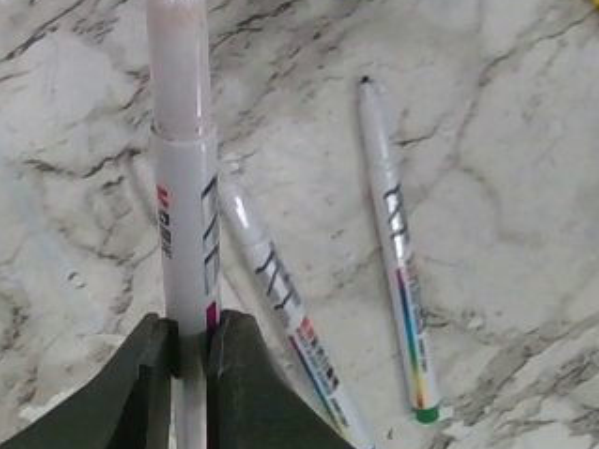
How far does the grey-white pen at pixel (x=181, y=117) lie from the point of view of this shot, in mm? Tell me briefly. Somewhere near 109 millimeters.
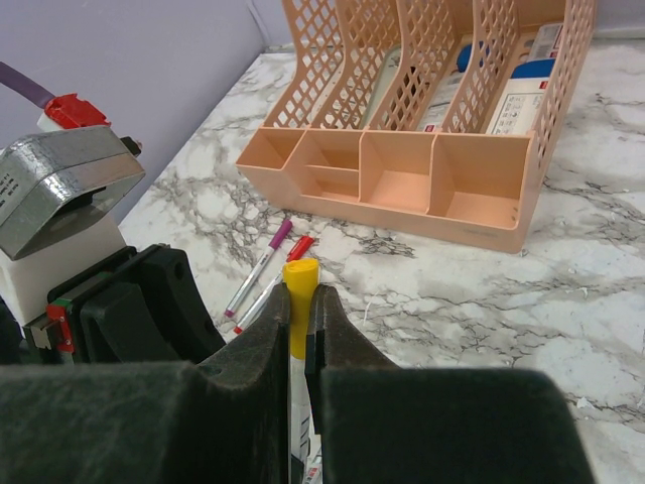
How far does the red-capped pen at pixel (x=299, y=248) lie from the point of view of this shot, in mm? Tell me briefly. Somewhere near 477 millimeters.
